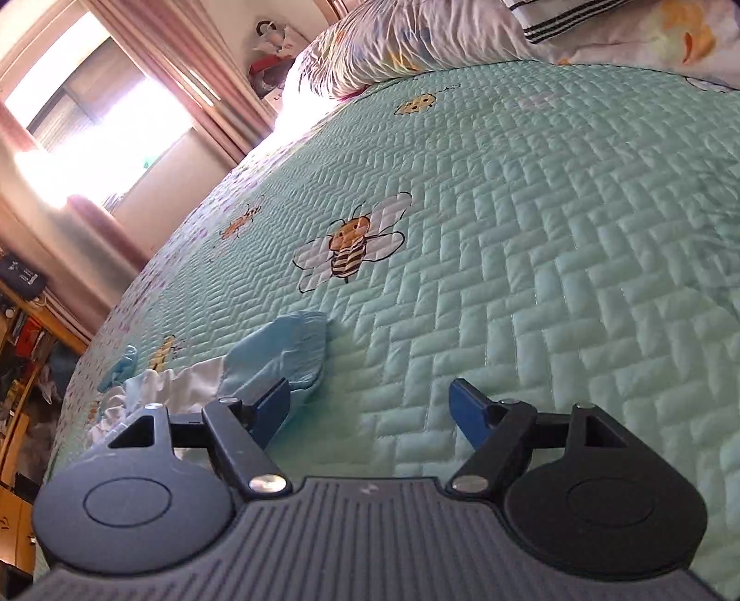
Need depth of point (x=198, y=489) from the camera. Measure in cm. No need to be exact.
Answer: ~5 centimetres
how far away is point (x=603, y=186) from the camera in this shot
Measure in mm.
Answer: ~168 millimetres
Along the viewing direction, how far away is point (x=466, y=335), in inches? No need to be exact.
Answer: ~6 inches
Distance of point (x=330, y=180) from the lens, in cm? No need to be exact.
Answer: ~45 centimetres
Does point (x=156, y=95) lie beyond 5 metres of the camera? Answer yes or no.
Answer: no
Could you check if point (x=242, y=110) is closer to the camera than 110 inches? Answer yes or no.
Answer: yes
